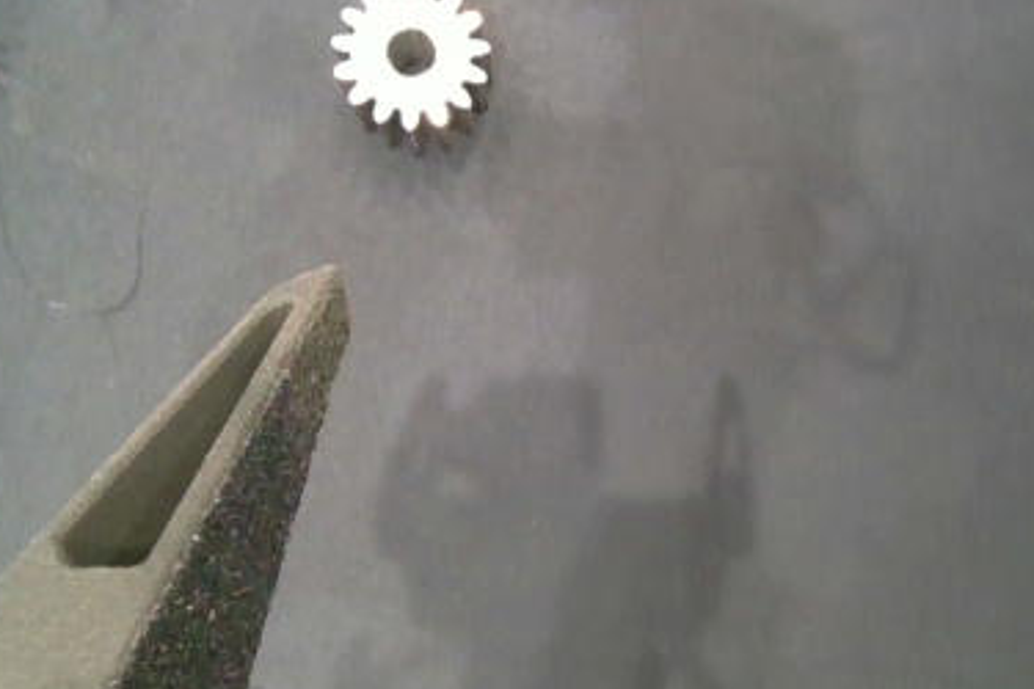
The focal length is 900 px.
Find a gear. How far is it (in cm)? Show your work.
Position in the image: (412, 73)
Endpoints: (350, 101), (481, 20)
Span in the image = sqrt((481 - 350)^2 + (101 - 20)^2) = 154 px
True span: about 5.0 cm
Depth = focal length * true span / span in the image = 900 * 5.0 / 154 = 29.2 cm
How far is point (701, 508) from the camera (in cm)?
32.5
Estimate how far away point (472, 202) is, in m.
0.319
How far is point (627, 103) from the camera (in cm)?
32.6
